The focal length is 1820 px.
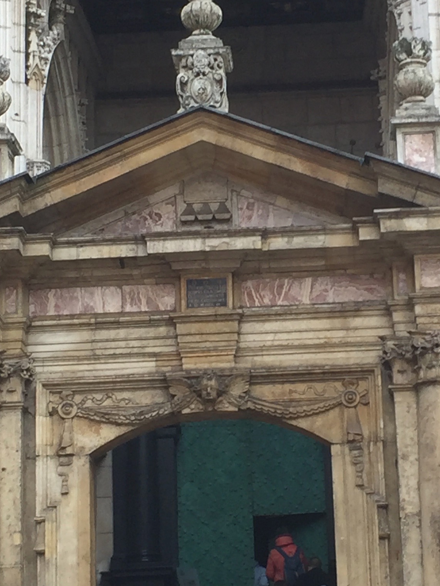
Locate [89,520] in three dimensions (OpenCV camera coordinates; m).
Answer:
(-1.02, 1.78, 14.27)

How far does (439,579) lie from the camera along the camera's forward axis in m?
13.5

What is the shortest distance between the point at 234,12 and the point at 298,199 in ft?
32.4

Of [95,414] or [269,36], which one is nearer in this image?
[95,414]

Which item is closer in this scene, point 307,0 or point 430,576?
point 430,576

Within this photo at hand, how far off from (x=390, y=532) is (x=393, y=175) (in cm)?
273

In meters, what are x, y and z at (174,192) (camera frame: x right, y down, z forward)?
(-0.37, -0.81, 14.66)

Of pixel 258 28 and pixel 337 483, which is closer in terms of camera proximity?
pixel 337 483

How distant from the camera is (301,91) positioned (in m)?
24.1

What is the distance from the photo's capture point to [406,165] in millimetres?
14072

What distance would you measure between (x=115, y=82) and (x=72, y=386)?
10.7 m

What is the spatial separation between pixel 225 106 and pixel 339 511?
3.43 metres

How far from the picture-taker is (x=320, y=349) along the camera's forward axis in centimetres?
1427

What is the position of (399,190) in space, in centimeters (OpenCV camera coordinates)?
(139, -79, 1397)

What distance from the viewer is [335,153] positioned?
14.2 m

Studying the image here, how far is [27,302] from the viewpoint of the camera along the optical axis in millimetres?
14424

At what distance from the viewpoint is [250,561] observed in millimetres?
22697

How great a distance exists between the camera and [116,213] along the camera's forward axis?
14.6 metres

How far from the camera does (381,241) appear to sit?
14010mm

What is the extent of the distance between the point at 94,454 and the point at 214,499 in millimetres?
8826

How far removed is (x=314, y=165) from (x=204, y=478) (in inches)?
375
